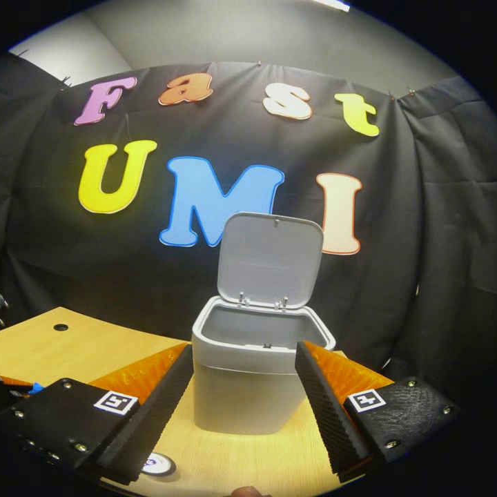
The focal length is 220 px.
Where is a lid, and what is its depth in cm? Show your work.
Position in the image: (270, 246)
Opposite edges: (219, 254), (318, 266)
Size in the image = sqrt((318 - 219)^2 + (266 - 254)^2) = 100 px
Actual size ≈ 19.9 cm
Distance = focal length * actual size / size in the image = 220 * 19.9 / 100 = 43.8 cm
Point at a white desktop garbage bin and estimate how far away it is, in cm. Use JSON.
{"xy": [255, 319], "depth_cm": 43.9}
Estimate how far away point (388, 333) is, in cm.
66.1
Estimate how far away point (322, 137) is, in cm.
63.7
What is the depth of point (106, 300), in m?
0.627
